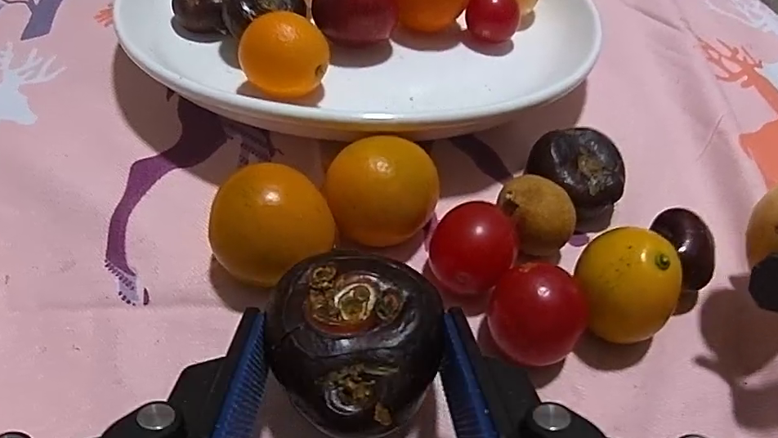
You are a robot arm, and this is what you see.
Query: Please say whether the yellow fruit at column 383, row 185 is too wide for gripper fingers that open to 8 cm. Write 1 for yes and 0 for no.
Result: 0
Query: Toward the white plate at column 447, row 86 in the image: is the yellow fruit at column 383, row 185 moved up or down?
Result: Up
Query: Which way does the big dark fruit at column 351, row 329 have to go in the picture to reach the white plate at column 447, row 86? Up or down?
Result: Up
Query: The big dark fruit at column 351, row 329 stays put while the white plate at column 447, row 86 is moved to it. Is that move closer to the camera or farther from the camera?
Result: Closer
